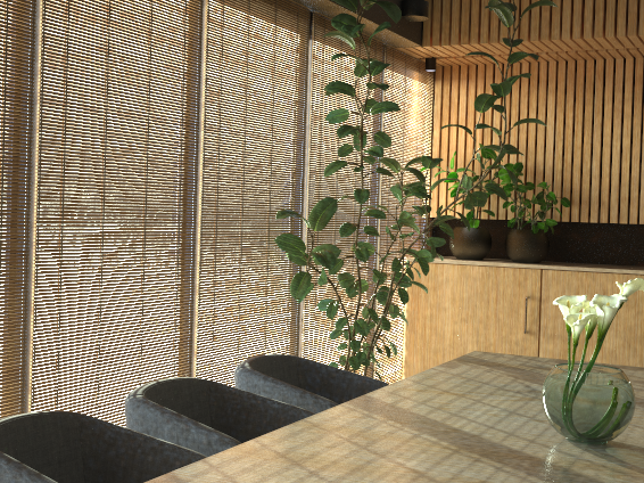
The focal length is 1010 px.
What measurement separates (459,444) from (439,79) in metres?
6.75

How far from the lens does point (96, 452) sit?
347 centimetres

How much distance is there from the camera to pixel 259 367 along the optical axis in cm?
487

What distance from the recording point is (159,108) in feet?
17.5

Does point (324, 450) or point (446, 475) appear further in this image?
point (324, 450)

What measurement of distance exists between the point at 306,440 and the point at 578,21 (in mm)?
5700

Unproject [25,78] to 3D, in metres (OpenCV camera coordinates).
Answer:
(-1.31, -0.72, 4.34)

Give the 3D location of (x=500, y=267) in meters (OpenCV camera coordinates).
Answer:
(1.51, 0.22, 8.85)

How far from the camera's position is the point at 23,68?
432 centimetres

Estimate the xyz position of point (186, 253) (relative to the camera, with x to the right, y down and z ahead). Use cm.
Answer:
(-79, 7, 581)

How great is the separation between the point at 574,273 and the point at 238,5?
13.0 feet

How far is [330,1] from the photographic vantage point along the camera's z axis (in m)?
6.78

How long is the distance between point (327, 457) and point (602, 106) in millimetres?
6795

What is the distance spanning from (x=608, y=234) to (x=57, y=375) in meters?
6.01

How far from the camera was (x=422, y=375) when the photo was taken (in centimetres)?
468

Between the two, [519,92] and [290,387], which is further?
[519,92]

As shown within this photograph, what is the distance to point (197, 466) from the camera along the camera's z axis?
2843mm

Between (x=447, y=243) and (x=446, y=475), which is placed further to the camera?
(x=447, y=243)

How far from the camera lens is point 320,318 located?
745 centimetres

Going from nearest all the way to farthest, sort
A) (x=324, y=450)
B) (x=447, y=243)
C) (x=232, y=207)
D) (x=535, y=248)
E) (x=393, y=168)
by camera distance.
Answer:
(x=324, y=450) → (x=232, y=207) → (x=393, y=168) → (x=535, y=248) → (x=447, y=243)

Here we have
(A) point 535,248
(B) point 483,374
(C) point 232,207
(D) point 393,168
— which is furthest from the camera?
(A) point 535,248

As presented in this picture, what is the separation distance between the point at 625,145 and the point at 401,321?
246cm

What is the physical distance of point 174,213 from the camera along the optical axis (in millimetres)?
5532
